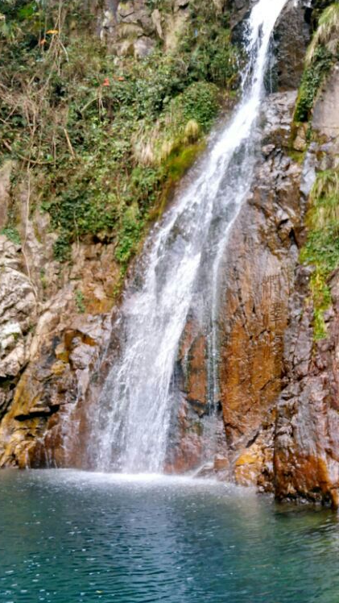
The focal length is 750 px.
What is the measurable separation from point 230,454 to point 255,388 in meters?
1.30

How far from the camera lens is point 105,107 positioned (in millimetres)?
22823

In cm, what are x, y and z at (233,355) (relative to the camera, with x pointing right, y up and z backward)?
(120, -103, -1410)

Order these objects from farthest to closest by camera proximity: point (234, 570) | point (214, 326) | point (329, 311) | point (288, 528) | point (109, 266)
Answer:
point (109, 266) > point (214, 326) > point (329, 311) > point (288, 528) > point (234, 570)

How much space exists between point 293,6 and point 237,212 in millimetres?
5782

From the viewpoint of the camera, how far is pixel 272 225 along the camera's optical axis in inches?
565

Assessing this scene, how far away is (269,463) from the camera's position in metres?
12.7

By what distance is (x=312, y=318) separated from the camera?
12.2m

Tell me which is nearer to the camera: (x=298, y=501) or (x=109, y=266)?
(x=298, y=501)

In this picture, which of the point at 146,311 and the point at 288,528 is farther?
the point at 146,311

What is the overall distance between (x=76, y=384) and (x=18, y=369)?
2.01m

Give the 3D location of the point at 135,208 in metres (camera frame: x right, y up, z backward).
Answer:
(-0.85, 2.36, -19.56)

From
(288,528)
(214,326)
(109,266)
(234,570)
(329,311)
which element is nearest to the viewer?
(234,570)

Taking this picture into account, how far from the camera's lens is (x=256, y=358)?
13.8 m

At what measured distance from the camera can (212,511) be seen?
10759mm

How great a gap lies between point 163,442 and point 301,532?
585cm

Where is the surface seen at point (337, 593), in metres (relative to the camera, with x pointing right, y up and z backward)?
(1.61, -2.79, -6.93)

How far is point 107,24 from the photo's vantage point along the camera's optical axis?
24576mm

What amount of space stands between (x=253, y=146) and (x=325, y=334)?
6.57 m

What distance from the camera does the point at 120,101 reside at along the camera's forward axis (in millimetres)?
22538

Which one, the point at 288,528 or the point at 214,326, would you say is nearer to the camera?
the point at 288,528

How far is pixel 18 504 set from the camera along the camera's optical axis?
1240cm

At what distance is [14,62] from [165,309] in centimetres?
1093
